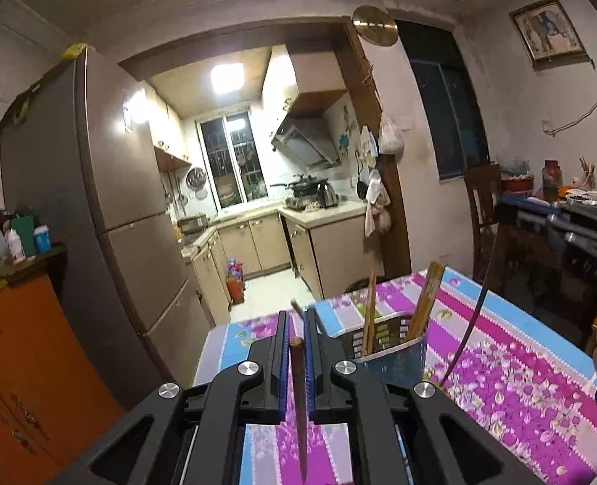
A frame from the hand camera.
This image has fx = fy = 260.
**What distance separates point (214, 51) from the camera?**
Estimated at 1.26 m.

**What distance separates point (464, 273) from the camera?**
Estimated at 1.76 m.

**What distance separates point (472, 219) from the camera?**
Estimated at 1.67 m.

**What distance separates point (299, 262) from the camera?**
Estimated at 2.61 m.

